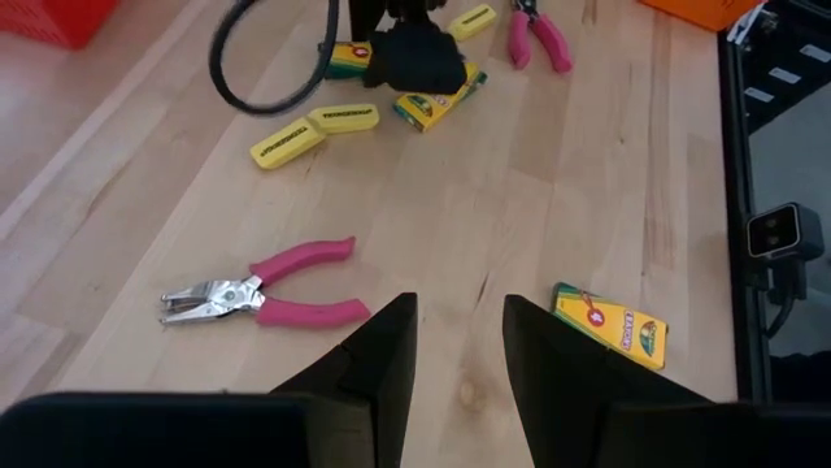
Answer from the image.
The gap from the gripper tips to the yellow crayon box at pixel (621, 326) is around 11.1 in.
